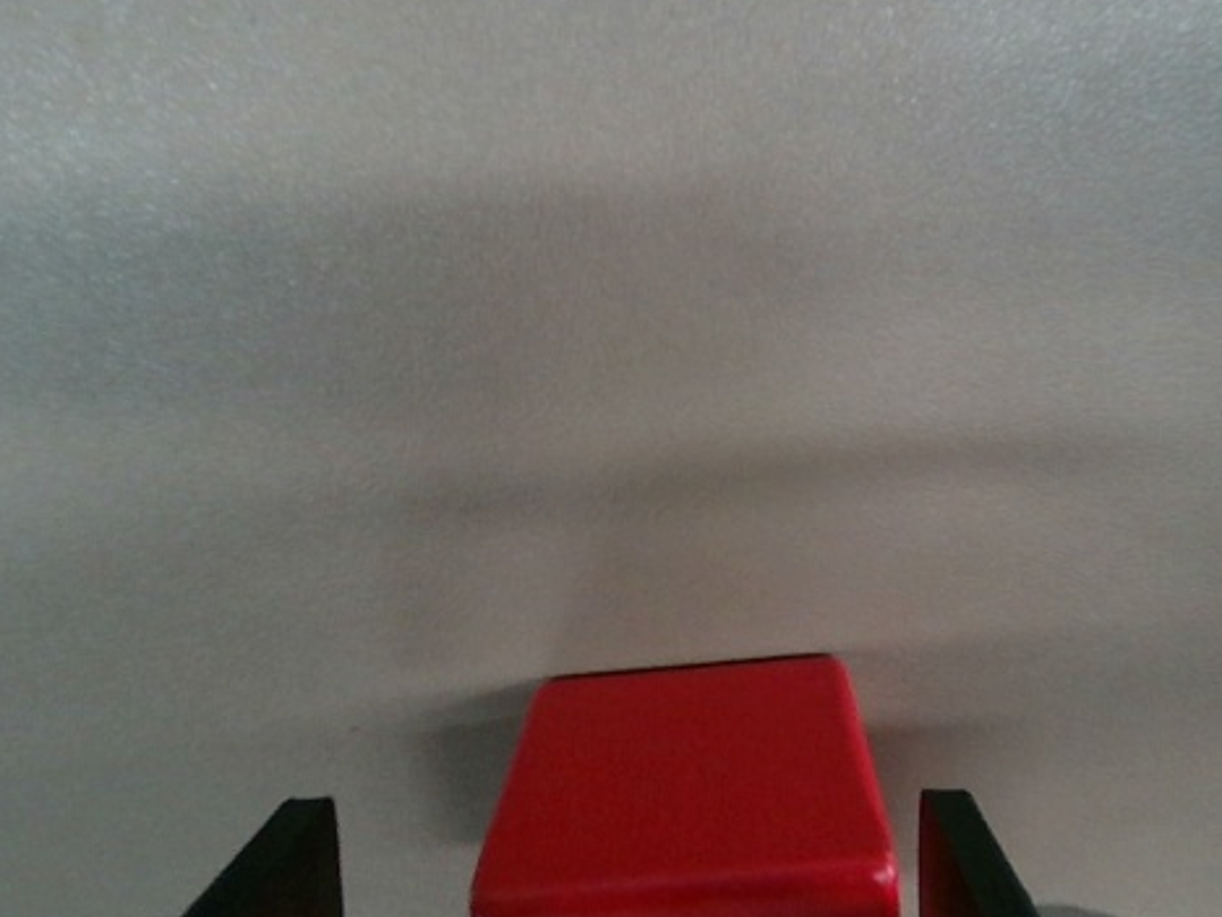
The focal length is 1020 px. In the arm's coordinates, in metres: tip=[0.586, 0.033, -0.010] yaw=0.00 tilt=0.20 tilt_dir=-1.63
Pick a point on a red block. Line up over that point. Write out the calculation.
Red block: at (685, 879)
Where the gripper would land: (634, 817)
Gap right in the picture ≈ 0.010 m
Gap up in the picture ≈ 0.027 m (measured parallel to the ground, though from here the point appears below the landing spot)
Picture right, in the arm's axes = (cos(yaw), sin(yaw)) = (cos(0.00), sin(0.00)) = (1.000, 0.000)
Picture up, in the arm's axes = (-sin(yaw), cos(yaw)) = (0.000, 1.000)
Move = gap right × picture right + gap up × picture up = 0.010 × (1.000, 0.000) + 0.027 × (0.000, 1.000) = (0.010, 0.027) m
Target = tip + move = (0.586, 0.033) + (0.010, 0.027) = (0.596, 0.060) m
Distance to move = √(0.010² + 0.027²) = 0.029 m
Already lined up (within 0.02 m)? 0.029 ≥ 0.02, so no
